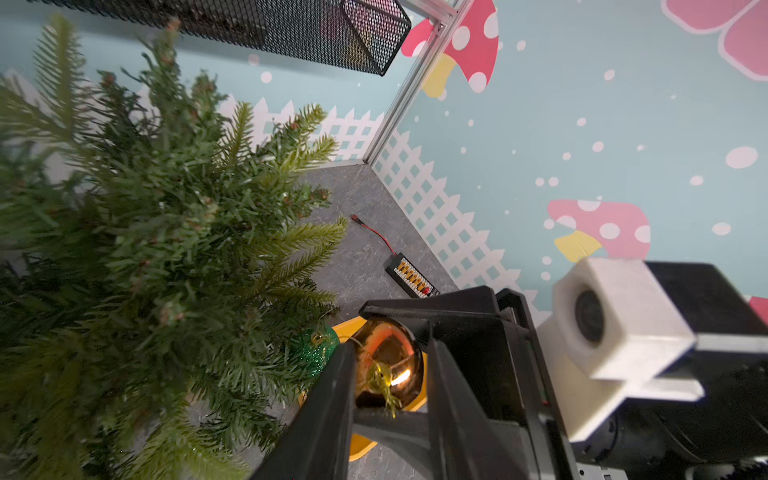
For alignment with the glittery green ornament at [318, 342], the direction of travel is left.
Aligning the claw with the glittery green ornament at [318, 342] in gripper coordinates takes 0.060 m left and 0.098 m down.
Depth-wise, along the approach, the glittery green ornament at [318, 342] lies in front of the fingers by 0.107 m.
